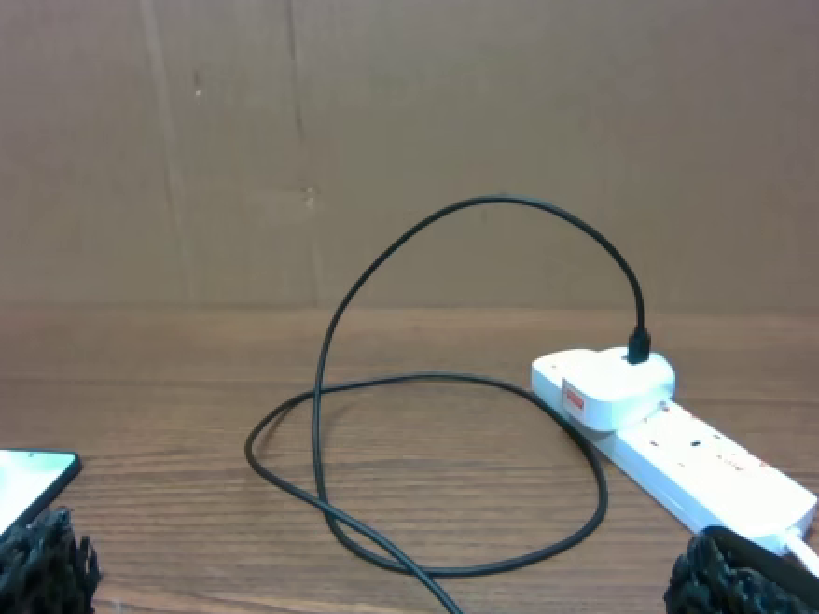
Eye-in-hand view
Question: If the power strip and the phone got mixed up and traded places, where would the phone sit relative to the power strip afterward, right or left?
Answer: Right

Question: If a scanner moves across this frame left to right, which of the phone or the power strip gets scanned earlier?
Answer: The phone

